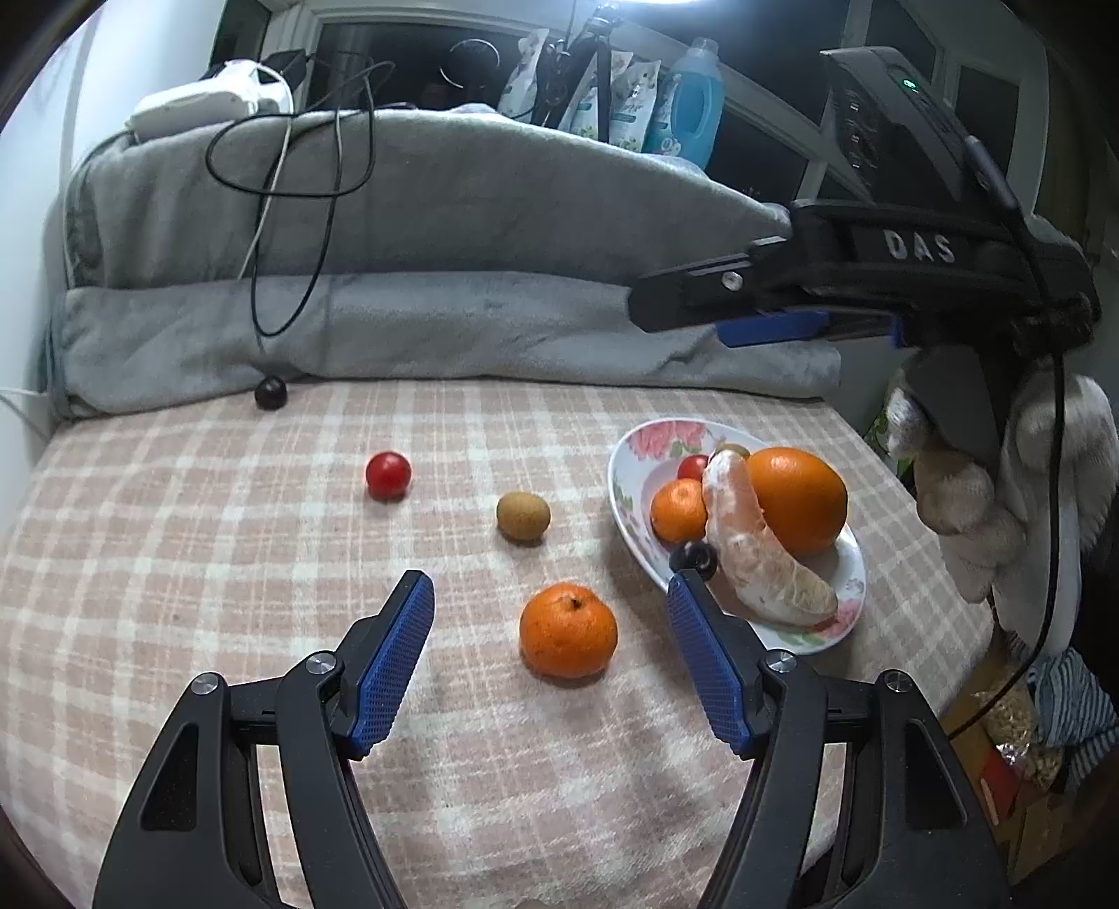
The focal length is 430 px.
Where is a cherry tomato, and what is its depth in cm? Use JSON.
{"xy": [388, 474], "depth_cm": 21.3}
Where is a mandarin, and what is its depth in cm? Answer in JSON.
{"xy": [568, 631], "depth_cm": 15.3}
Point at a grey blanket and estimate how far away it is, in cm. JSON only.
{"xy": [454, 210], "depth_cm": 28.0}
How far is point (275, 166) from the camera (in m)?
0.204
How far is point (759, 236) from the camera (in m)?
0.360
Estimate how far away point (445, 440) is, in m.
0.268
